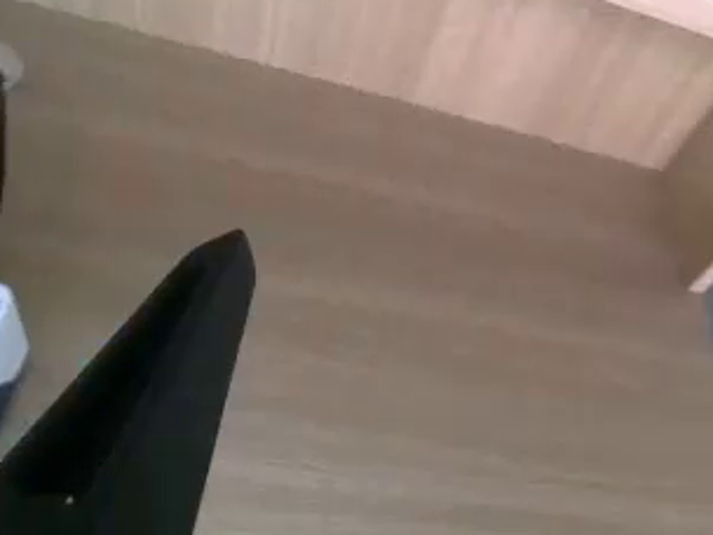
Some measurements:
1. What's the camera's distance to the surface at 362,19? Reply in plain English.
Relative to the camera, the surface at 362,19 sits at a depth of 630 mm.
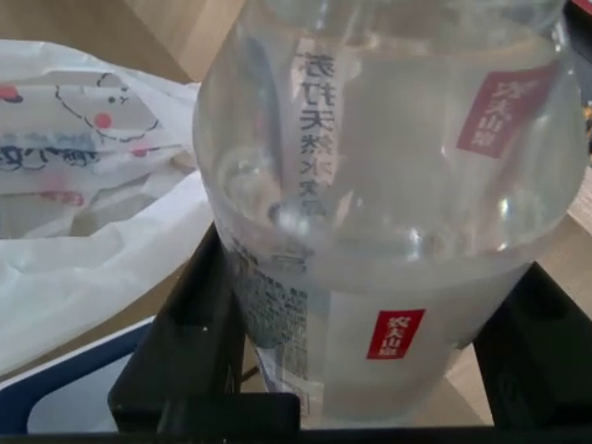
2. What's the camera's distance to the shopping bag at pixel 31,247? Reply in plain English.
Relative to the camera, the shopping bag at pixel 31,247 sits at a depth of 203 mm.
